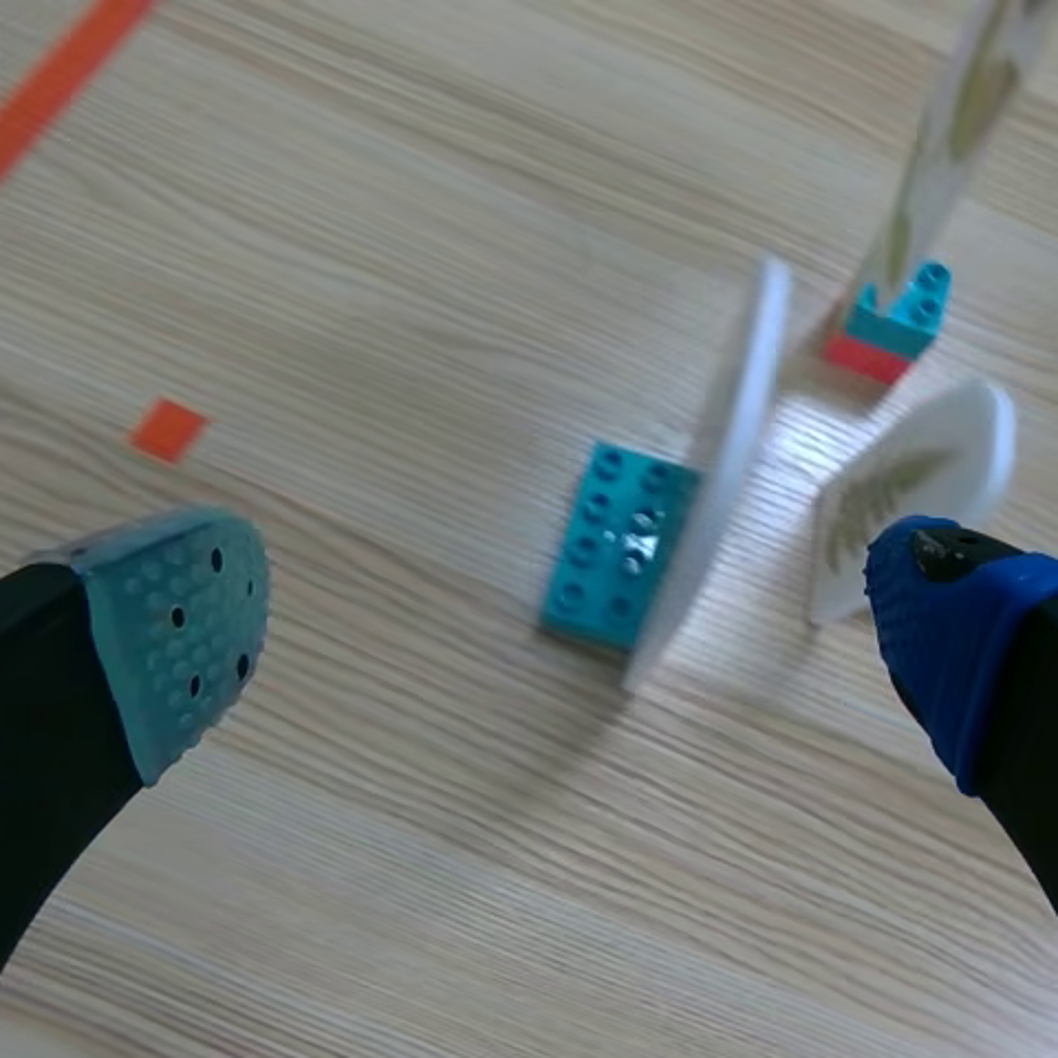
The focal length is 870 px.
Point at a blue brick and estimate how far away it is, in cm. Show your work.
Location: (631, 497)
Opposite edges: (580, 637), (648, 457)
Apparent size = sqrt((648 - 580)^2 + (637 - 457)^2) = 192 px
Actual size ≈ 6.7 cm
Depth = focal length * actual size / apparent size = 870 * 6.7 / 192 = 30.4 cm
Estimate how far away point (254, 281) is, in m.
0.327
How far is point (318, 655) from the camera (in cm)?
28.9
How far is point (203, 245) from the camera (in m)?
0.328
